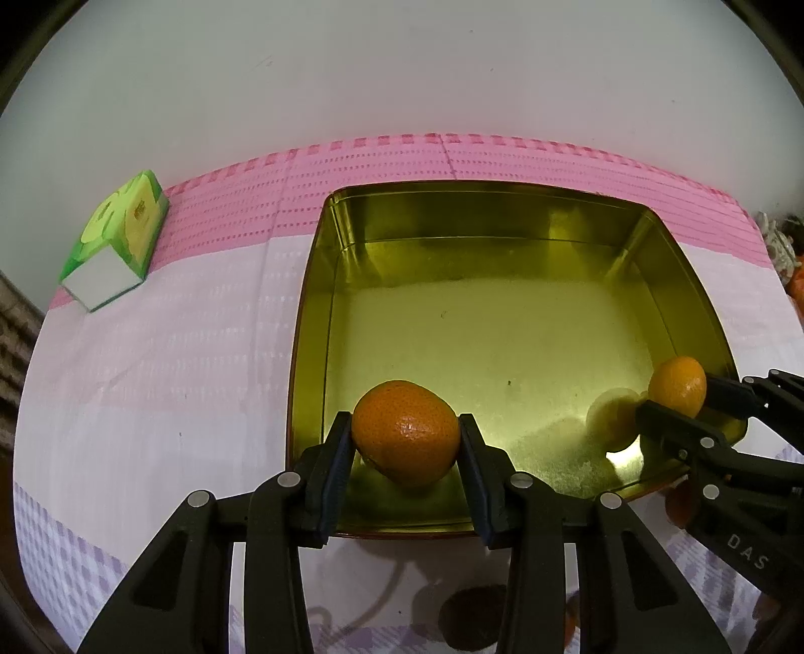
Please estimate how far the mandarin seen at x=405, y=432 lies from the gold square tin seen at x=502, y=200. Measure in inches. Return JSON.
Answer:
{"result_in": 5.7}
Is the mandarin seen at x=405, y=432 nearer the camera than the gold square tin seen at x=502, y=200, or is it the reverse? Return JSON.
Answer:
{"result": "mandarin"}
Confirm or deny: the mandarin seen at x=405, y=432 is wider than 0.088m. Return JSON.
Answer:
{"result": false}
